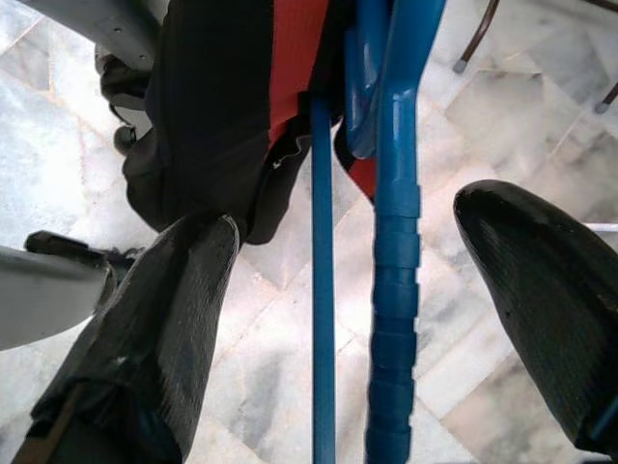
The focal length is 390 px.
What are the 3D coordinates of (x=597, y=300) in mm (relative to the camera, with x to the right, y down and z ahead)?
(46, 11, 61)

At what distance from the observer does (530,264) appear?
0.074 meters

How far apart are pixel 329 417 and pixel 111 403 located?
81 mm

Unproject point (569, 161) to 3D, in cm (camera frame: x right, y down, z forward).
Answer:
(69.3, -17.4, 102.4)

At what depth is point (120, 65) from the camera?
393 mm

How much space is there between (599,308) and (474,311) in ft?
3.103

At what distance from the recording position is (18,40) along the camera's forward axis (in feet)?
2.346

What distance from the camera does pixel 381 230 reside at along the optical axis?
92 mm

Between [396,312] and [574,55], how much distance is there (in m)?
1.283

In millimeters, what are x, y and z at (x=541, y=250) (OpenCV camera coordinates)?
(43, 4, 72)

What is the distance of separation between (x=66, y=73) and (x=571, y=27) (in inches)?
48.65

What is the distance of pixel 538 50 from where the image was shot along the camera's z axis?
1017 millimetres

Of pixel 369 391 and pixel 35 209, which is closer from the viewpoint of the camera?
pixel 369 391

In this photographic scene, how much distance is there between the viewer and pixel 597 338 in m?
0.060

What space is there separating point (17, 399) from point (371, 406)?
2.714 ft

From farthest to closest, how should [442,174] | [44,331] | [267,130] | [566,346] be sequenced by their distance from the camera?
[442,174] → [44,331] → [267,130] → [566,346]

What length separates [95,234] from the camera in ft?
2.350

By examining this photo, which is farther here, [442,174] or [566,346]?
[442,174]

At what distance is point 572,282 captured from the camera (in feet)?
0.213

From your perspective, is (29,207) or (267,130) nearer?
(267,130)

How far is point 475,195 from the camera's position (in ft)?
0.314

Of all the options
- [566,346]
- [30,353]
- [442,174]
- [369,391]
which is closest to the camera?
[566,346]

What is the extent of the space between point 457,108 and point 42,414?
102.3 centimetres
